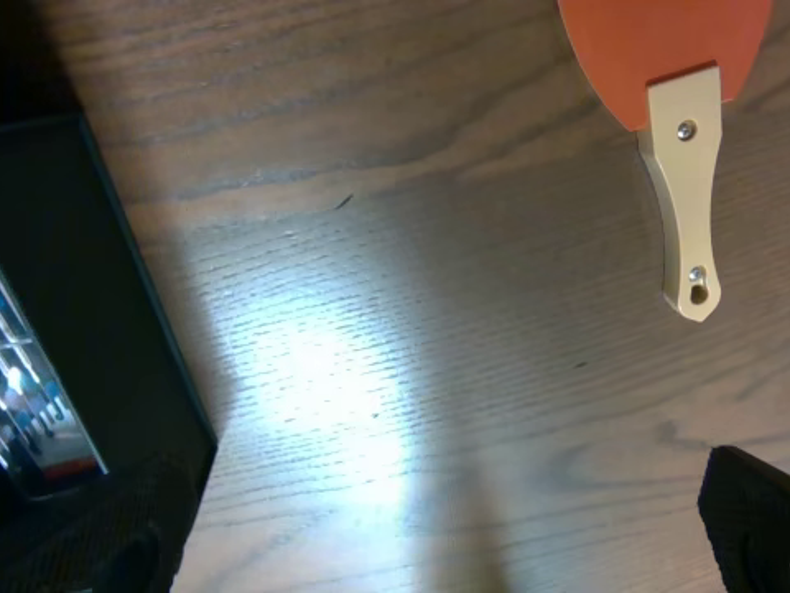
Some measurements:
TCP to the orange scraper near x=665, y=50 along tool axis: 0.182 meters.
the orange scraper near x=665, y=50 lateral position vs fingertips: 0.095 meters to the right.
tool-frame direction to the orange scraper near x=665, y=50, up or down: Up.
